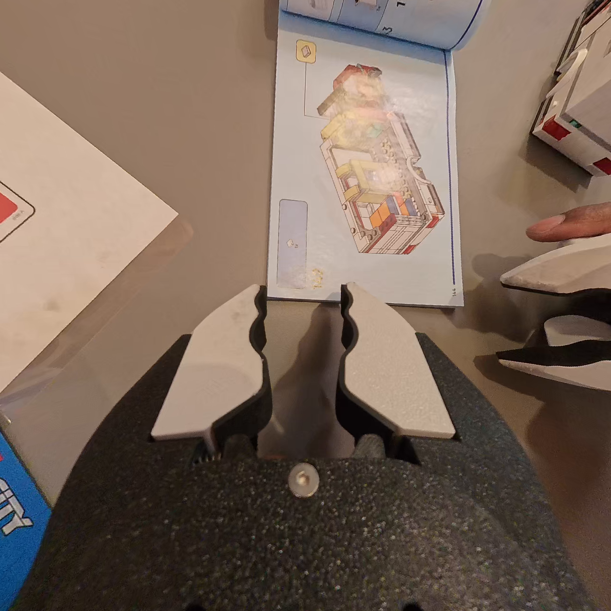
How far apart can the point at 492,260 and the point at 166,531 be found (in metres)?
0.22

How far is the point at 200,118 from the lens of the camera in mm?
156

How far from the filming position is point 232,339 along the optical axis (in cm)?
9.0

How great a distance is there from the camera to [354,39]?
17.5 centimetres

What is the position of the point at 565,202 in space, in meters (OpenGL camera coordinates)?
(0.201, 0.080, -0.198)

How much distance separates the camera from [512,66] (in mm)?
203

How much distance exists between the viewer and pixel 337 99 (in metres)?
0.17

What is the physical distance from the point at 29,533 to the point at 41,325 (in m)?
0.09

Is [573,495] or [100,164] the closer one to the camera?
[100,164]

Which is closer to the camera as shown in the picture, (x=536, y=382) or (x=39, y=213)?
(x=39, y=213)

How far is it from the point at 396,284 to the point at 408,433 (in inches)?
4.55

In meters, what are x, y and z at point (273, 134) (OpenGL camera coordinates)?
(-0.020, 0.107, -0.160)

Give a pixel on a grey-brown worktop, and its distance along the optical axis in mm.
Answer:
[198,99], 157 mm

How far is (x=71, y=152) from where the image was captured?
141mm

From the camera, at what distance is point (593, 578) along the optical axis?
0.552 ft

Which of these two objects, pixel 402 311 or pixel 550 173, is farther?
pixel 550 173

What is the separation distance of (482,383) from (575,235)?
0.324 ft

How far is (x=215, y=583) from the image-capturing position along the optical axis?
0.04 meters
